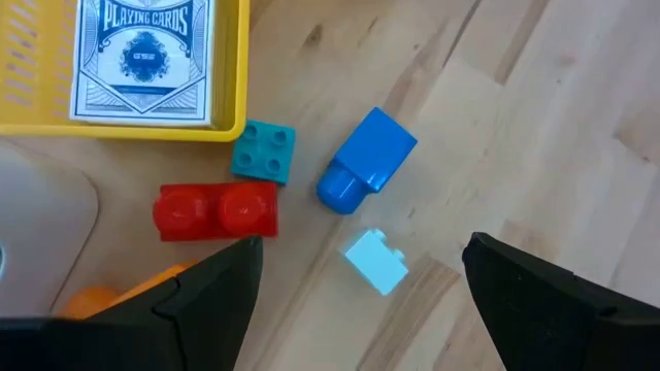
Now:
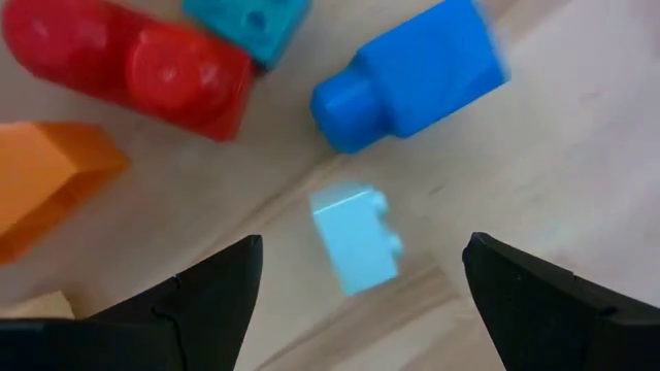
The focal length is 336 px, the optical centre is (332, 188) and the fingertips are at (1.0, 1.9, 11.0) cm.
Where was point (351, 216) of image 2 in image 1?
[367, 248]
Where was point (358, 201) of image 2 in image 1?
[367, 238]
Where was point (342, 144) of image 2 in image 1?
[344, 209]
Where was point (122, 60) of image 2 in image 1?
[216, 212]
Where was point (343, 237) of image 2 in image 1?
[368, 259]
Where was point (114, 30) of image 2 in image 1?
[209, 198]
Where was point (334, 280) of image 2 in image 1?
[373, 291]
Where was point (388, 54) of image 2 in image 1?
[350, 153]
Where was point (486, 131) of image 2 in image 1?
[424, 168]
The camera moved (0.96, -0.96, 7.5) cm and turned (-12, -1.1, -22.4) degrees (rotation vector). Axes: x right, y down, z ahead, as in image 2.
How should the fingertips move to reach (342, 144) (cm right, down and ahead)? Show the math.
Same point in image 1: (344, 209)
Lens distortion: small, but the shift is too small to rely on once the turn is undone
Depth ≈ 11.4 cm
Right of the camera = (x - centre x) × depth / focal length = (342 - 332) × 11.4 / 336 = 0.3 cm
Down from the camera = (y - centre y) × depth / focal length = (144 - 188) × 11.4 / 336 = -1.5 cm
From the fingertips = (right, down, depth) - fingertips = (0.3, -1.5, 11.4) - (1.0, 1.9, 11.0) = (-0.7, -3.4, 0.4) cm
Would the fingertips close on that exact spot? no
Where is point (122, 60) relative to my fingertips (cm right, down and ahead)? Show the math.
Same point in image 1: (216, 212)
Lens distortion: small
Corrected for the turn = (216, 212) rotated by (12, 1.1, 22.4) degrees = (234, 97)
Shift in x = 234 - 122 = 112 px
Pixels from centre = 234 - 332 = -98 px
Depth = (focal length × move right - pixels from centre × move ahead) / shift = (336 × 0.96 - (-98) × 7.5) / 112 = (322.56 - (-735)) / 112 = 1057.56 / 112 = 9.4 cm
Right of the camera = (x - centre x) × depth / focal length = (122 - 332) × 9.4 / 336 = -5.9 cm
Down from the camera = (y - centre y) × depth / focal length = (60 - 188) × 9.4 / 336 = -3.6 cm
From the fingertips = (right, down, depth) - fingertips = (-5.9, -3.6, 9.4) - (1.0, 1.9, 11.0) = (-6.9, -5.5, -1.6) cm
Would the fingertips close on that exact spot? no
